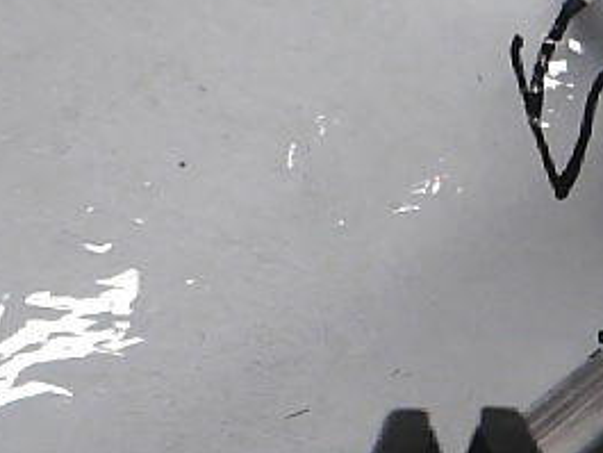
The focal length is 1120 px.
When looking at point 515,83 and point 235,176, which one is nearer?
point 235,176

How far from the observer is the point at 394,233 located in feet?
0.875

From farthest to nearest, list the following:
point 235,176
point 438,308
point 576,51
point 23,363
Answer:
point 576,51, point 438,308, point 235,176, point 23,363

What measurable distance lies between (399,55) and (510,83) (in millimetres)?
39

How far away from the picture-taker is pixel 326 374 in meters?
0.252

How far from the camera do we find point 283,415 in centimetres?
24.5

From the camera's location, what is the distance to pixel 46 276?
223 mm

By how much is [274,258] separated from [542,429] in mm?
87

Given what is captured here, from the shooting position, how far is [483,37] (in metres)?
0.287

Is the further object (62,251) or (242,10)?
(242,10)

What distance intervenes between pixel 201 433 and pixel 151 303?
0.029 metres

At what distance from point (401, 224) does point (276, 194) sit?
35 mm

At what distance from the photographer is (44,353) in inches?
8.74

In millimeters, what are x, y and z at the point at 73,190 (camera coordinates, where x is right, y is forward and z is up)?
(-44, 227, 7)

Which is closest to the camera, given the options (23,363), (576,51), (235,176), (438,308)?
(23,363)

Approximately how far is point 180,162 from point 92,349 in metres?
0.041

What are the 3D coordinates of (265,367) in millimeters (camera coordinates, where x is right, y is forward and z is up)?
(-7, 244, -30)

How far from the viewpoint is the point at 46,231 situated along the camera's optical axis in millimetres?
224

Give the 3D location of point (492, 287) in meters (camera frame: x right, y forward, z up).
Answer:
(0.048, 0.282, -0.016)

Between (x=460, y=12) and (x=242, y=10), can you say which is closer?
(x=242, y=10)

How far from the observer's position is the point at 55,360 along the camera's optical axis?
223 mm

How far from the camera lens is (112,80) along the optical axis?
232 mm
